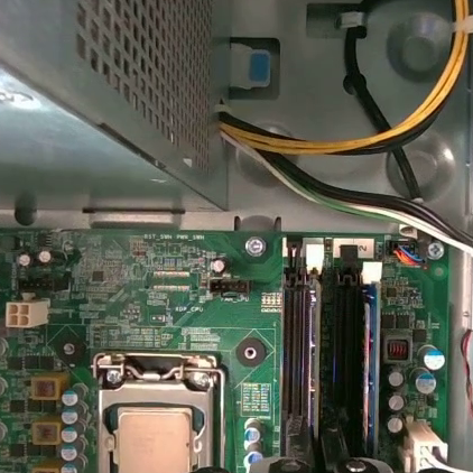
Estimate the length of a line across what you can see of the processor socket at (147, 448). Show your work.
Physical size ≈ 3.2 cm
Edge pixels: (114, 448), (192, 448)
Size in pixels = 192 - 114 = 78 px
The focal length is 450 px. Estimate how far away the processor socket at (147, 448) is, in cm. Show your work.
Depth = focal length × physical size / size in pixels = 450 × 3.2 / 78 = 18.5 cm
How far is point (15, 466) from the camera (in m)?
0.184
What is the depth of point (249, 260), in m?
0.183
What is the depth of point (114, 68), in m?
0.072
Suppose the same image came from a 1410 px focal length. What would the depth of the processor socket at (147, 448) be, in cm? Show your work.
Depth = focal length × physical size / size in pixels = 1410 × 3.2 / 78 = 57.8 cm
